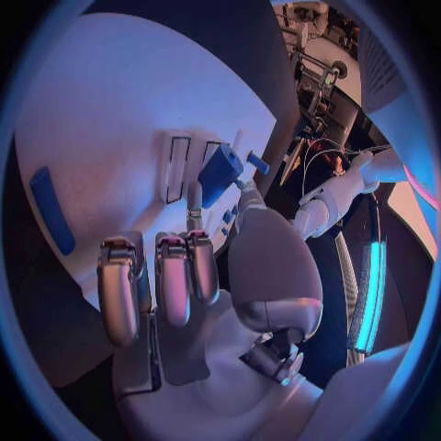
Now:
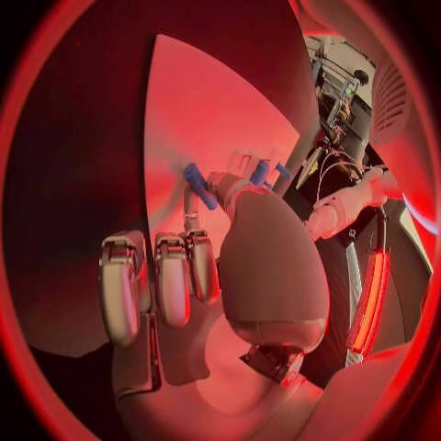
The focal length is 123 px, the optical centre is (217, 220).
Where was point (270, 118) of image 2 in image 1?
[224, 83]
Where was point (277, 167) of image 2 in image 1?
[250, 158]
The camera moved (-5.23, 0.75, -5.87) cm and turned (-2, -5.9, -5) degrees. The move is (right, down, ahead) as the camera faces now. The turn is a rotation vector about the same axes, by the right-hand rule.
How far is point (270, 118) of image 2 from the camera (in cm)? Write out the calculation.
Match in image 1: (224, 83)
Lens distortion: too large to triangulate
Estimated depth ≈ 15.0 cm
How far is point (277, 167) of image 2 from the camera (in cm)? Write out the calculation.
Match in image 1: (250, 158)
Lens distortion: too large to triangulate
Estimated depth ≈ 26.2 cm
